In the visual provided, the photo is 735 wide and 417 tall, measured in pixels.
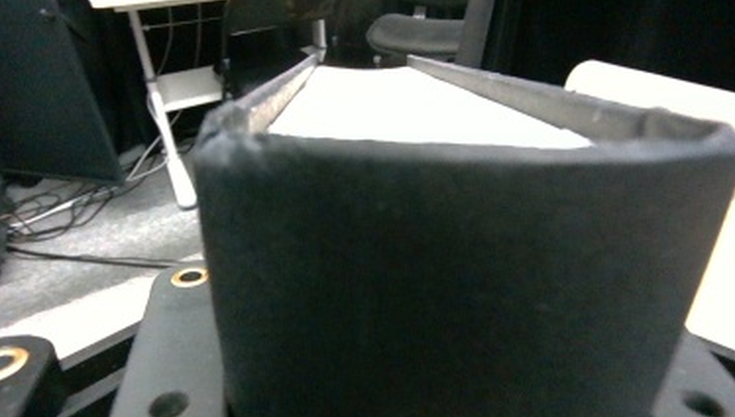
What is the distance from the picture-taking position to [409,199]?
0.142 ft

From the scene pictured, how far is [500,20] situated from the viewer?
1.333 meters

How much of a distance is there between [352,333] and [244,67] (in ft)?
5.667

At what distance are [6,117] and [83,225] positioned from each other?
43.2 centimetres

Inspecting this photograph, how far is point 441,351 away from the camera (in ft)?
0.162

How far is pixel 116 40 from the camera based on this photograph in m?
1.537

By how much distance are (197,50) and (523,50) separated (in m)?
1.361

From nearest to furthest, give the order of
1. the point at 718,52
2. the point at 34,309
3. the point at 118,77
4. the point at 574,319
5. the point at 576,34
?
the point at 574,319 < the point at 718,52 < the point at 34,309 < the point at 576,34 < the point at 118,77

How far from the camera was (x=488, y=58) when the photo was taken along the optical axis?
1.415 m

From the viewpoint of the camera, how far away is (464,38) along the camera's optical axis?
1.447 m

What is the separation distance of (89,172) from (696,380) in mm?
1764

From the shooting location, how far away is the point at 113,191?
5.453 ft

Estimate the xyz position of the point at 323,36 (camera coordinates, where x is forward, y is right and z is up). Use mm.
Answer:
(1829, -191, 735)

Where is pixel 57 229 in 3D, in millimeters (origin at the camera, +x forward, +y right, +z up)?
(1459, -1104, -73)

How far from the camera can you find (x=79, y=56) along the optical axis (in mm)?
1278

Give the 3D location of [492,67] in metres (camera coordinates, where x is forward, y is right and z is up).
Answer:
(1.418, 0.406, 0.458)

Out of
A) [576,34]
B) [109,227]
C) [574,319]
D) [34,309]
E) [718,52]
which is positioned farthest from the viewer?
[109,227]

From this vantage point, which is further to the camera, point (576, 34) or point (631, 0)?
point (576, 34)

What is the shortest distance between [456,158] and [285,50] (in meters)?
1.970

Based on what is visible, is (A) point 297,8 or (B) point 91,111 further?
(A) point 297,8

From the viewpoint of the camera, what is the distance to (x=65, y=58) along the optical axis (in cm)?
123.0

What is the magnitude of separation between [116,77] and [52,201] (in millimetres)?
544

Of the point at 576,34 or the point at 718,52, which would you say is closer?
the point at 718,52
